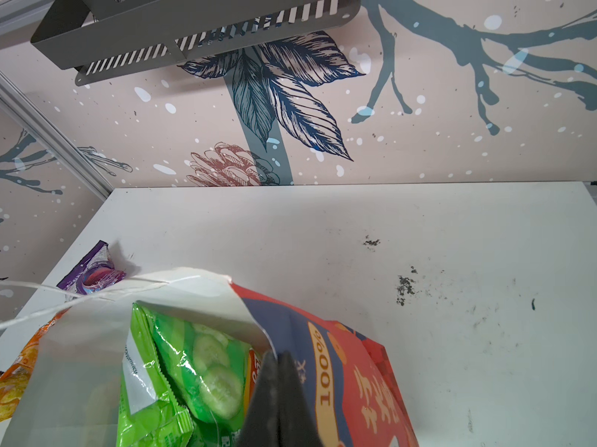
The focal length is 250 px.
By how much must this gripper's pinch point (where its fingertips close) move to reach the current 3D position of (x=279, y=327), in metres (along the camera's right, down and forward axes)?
(0.001, -0.011, 0.005)

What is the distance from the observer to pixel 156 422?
0.183m

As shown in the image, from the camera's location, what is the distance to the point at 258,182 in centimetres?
64.1

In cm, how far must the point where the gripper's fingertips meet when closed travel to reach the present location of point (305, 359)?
1.4

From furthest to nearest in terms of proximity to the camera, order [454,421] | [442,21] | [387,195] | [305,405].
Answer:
[387,195]
[442,21]
[454,421]
[305,405]

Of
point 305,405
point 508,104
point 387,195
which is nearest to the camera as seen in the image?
point 305,405

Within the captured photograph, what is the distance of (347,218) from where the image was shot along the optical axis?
513mm

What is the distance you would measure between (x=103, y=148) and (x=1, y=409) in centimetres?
56.0

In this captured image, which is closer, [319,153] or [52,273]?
[319,153]

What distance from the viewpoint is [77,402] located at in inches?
7.32

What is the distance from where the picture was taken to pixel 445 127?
0.456 meters

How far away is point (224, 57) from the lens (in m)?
0.432

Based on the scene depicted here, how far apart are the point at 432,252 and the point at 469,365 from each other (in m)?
0.159

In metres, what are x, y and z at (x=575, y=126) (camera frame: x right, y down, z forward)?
(0.419, -0.140, 0.416)

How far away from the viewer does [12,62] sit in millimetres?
493

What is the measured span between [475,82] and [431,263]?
0.267 metres

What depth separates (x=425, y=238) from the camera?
45.7cm

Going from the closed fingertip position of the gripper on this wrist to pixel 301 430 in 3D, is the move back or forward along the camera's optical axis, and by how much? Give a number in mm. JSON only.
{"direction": "back", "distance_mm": 34}

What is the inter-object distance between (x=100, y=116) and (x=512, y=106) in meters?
0.833

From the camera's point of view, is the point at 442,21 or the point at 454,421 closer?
the point at 454,421

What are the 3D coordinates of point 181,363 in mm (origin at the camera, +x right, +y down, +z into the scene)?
(-91, 100, 187)

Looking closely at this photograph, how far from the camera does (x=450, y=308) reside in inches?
15.22

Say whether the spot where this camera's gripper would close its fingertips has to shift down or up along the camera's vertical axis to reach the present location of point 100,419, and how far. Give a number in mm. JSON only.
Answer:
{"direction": "down", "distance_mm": 101}

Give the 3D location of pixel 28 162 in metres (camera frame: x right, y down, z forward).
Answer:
(-0.704, -0.148, 0.594)

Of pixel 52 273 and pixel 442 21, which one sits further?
pixel 52 273

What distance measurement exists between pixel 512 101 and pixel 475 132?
0.192ft

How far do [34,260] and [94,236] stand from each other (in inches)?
6.46
